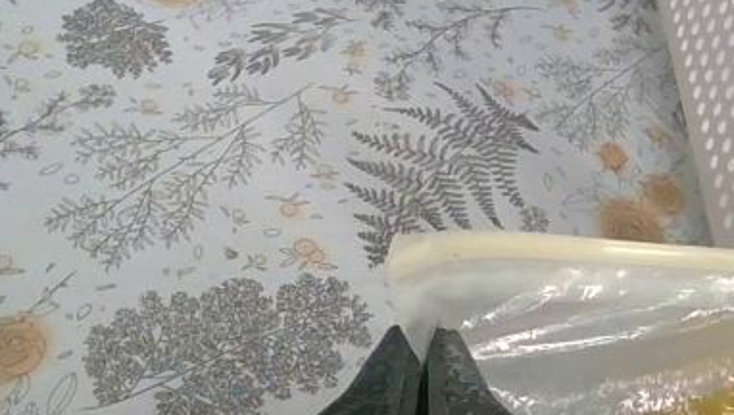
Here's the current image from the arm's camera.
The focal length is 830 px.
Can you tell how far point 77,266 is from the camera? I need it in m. About 0.393 m.
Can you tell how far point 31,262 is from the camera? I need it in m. About 0.389 m.
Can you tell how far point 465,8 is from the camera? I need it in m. About 0.564 m.
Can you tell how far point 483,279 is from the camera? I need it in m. About 0.150 m.
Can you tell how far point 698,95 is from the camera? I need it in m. About 0.527 m.
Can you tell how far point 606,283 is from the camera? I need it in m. About 0.164 m.
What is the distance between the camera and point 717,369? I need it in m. 0.187 m from the camera.
